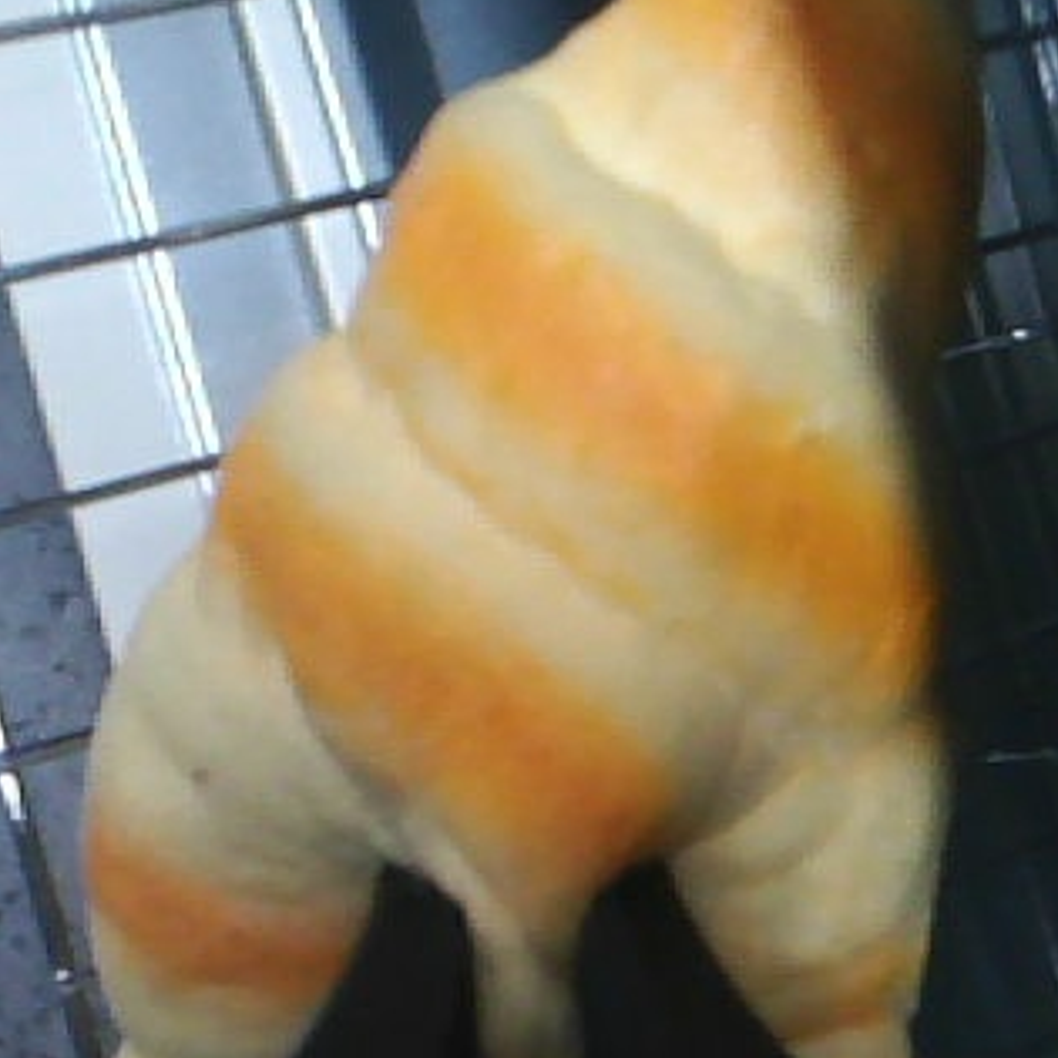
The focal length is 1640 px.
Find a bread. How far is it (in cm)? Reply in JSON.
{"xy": [549, 602], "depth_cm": 10.6}
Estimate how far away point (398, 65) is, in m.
0.208
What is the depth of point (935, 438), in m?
0.110
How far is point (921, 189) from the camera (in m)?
0.110
